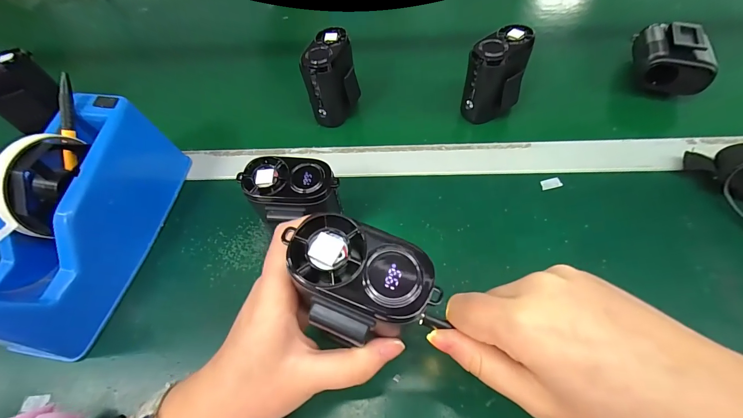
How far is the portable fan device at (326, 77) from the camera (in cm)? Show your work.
Edge pixels: (319, 31), (339, 125)
Real size: about 10.6 cm
Apparent size = sqrt((339 - 319)^2 + (125 - 31)^2) = 96 px
Focal length: about 330 px
Distance from the camera = focal length * real size / apparent size = 330 * 10.6 / 96 = 36.4 cm
